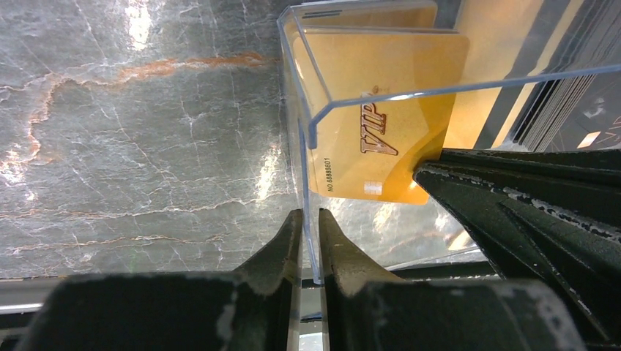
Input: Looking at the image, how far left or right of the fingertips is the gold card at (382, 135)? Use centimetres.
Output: Right by 2.8 centimetres.
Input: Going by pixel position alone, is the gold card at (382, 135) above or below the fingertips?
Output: Above.
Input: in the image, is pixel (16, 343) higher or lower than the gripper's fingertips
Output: Lower.
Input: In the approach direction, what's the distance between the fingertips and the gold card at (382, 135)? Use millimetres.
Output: 11 millimetres.
